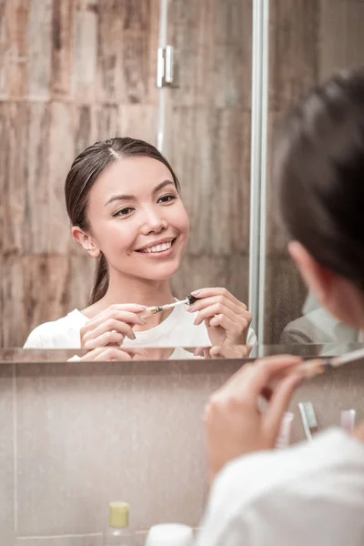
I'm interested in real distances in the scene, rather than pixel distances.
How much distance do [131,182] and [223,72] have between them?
207 mm

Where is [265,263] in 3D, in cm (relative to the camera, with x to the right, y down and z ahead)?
(12, -1, 110)

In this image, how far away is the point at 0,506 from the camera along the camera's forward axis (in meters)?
1.03

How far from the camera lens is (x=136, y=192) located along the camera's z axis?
103 cm

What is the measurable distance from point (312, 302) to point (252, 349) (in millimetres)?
118

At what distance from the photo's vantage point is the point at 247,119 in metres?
1.08

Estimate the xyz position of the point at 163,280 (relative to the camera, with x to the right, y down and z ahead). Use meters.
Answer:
(-0.03, 0.01, 1.04)

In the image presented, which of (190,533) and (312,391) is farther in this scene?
(312,391)

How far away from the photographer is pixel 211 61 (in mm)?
1051

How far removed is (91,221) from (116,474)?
359 millimetres

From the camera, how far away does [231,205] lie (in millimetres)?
1070

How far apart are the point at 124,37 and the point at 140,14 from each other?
0.04m

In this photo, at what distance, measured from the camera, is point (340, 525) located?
18.2 inches

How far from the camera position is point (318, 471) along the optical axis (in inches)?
18.1

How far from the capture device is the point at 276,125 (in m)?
1.09

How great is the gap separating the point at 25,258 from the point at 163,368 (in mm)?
253

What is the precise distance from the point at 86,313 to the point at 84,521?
30cm

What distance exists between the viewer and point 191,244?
105cm

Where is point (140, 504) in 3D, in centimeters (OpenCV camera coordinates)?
(-6, 33, 106)
